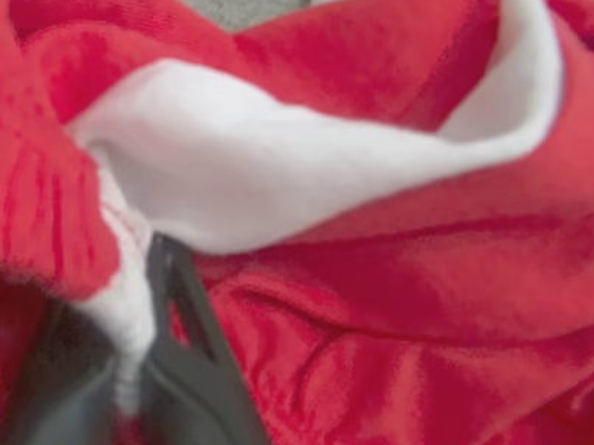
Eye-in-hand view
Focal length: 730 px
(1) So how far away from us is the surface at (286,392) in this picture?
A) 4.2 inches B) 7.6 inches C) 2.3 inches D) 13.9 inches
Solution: A
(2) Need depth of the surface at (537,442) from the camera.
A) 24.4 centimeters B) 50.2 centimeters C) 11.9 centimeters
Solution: C
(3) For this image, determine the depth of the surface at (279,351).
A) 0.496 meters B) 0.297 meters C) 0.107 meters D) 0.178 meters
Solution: C
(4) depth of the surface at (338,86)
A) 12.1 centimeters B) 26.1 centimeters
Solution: A
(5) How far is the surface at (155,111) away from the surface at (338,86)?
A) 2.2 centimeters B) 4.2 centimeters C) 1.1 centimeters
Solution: B
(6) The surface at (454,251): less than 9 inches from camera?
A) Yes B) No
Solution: A
